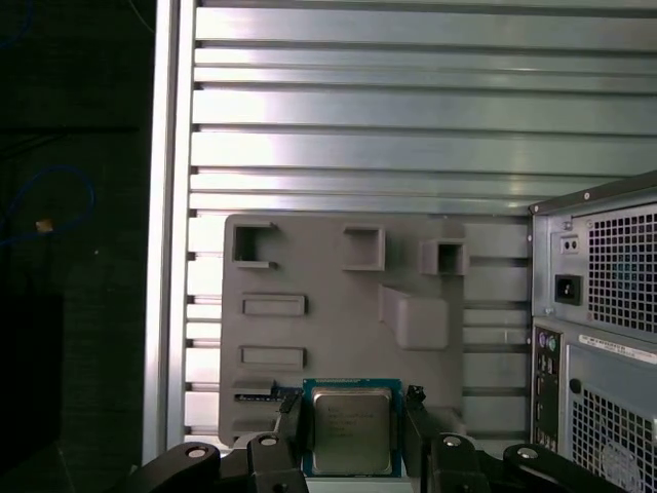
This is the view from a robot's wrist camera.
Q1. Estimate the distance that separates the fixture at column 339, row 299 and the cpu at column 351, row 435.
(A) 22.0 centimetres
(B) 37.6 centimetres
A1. (A)

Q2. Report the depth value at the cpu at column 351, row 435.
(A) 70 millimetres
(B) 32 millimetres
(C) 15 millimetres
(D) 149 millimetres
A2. (D)

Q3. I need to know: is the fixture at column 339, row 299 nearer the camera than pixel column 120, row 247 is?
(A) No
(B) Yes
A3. (B)

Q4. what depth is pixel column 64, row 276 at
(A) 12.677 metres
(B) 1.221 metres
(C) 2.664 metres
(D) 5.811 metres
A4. (B)

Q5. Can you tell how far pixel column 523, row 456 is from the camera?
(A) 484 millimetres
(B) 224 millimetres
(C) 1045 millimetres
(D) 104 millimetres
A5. (D)

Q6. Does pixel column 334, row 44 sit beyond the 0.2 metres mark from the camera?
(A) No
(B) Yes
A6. (B)

